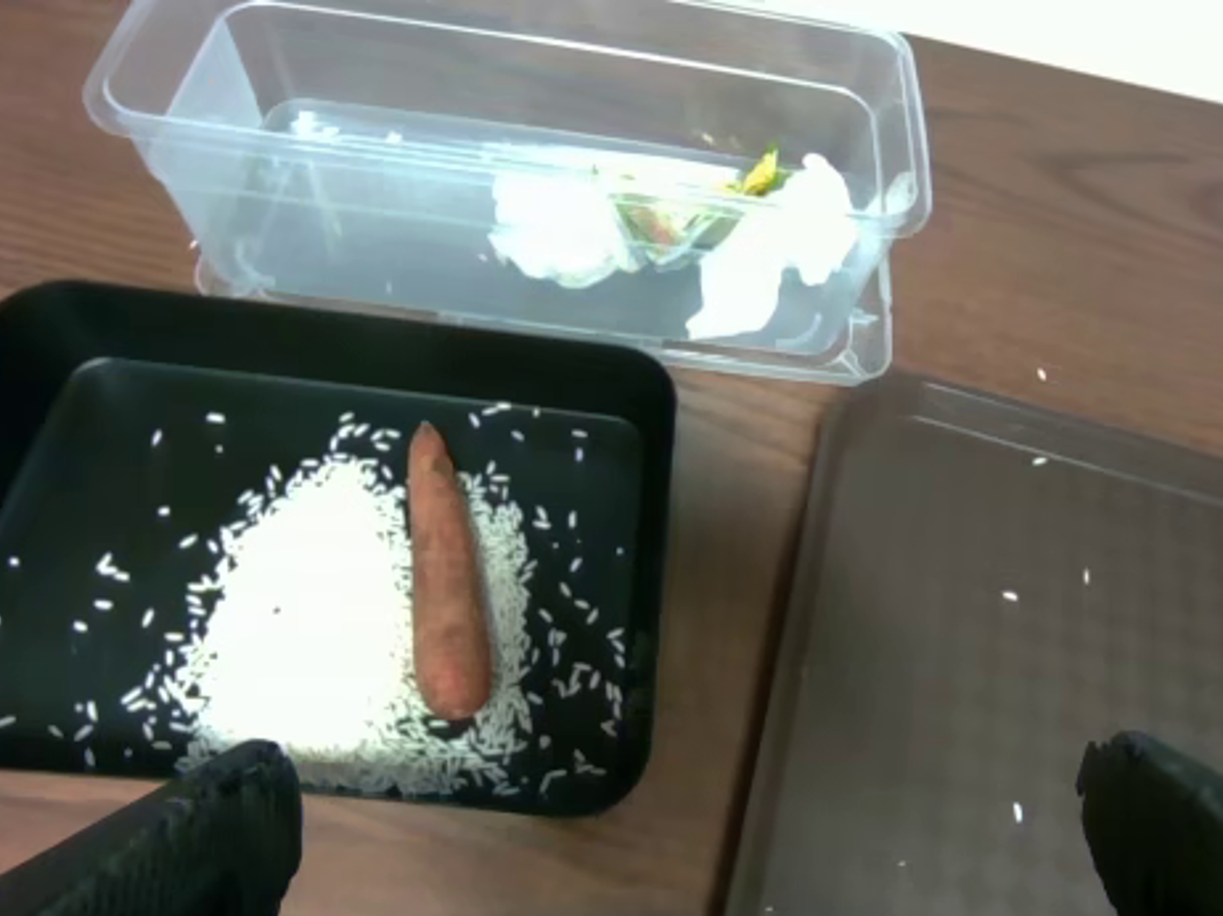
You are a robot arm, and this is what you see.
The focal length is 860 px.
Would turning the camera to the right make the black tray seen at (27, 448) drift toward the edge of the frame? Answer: yes
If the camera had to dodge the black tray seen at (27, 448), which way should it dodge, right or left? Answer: right
